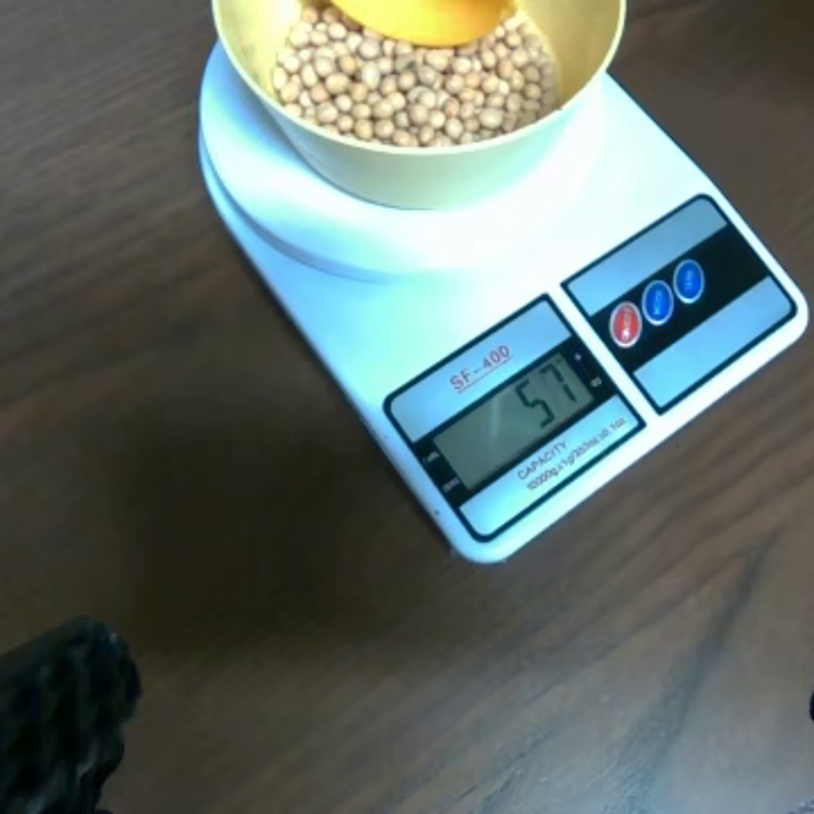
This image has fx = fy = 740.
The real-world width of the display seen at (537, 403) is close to 0.8 inches.
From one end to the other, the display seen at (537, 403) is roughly 2.0 inches.
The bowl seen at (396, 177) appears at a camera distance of 8.1 inches.
